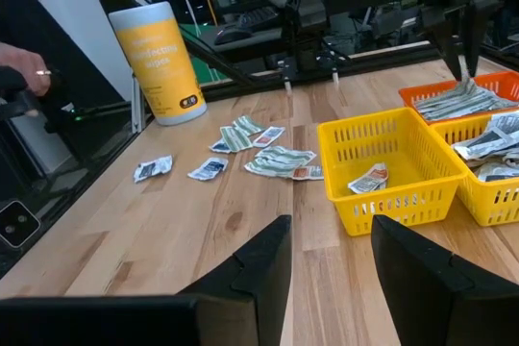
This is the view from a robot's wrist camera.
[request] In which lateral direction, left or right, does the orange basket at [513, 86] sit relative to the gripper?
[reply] Right
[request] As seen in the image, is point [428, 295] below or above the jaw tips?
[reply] Below
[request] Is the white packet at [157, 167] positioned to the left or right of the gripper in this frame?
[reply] Left
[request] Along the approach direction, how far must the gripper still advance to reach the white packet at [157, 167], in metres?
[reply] Approximately 0.350 metres
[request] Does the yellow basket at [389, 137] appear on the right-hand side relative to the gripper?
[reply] Yes
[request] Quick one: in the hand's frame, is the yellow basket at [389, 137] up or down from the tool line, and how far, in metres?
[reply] Down 0.037 metres
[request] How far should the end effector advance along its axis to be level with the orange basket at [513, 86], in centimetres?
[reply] Approximately 31.9 centimetres
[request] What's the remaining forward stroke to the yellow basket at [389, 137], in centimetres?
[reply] Approximately 27.6 centimetres
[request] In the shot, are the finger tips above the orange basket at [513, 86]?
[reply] No
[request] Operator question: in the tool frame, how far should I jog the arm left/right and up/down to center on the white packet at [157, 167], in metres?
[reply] Left 0.235 metres / down 0.101 metres
